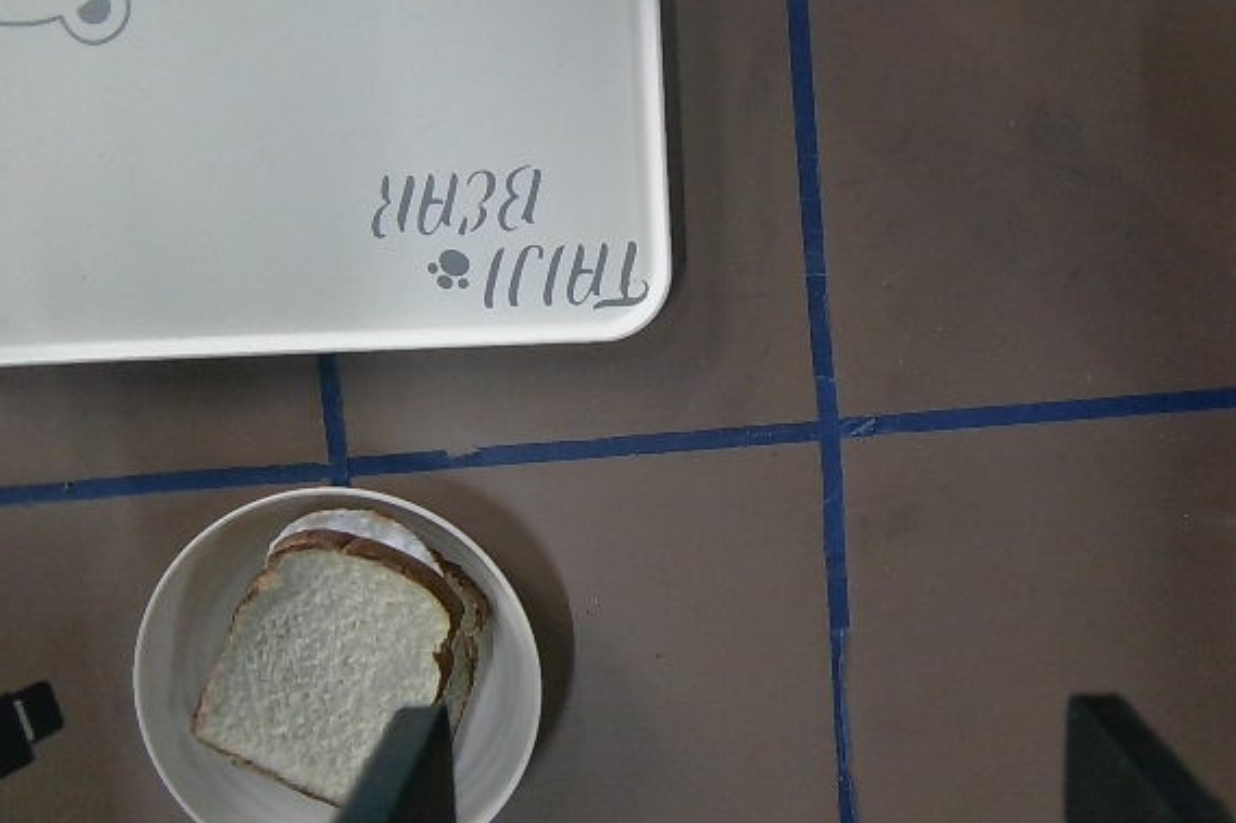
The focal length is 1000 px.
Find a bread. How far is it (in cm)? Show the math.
Location: (352, 630)
Edges: (291, 787), (409, 533)
Apparent size = √((409 − 291)² + (787 − 533)²) = 280 px
True size ≈ 13.7 cm
Depth = focal length × true size / apparent size = 1000 × 13.7 / 280 = 48.9 cm
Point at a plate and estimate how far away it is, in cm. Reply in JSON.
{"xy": [231, 802], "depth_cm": 50.5}
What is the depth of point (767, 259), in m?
0.488
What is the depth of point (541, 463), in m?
0.500
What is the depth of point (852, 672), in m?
0.506
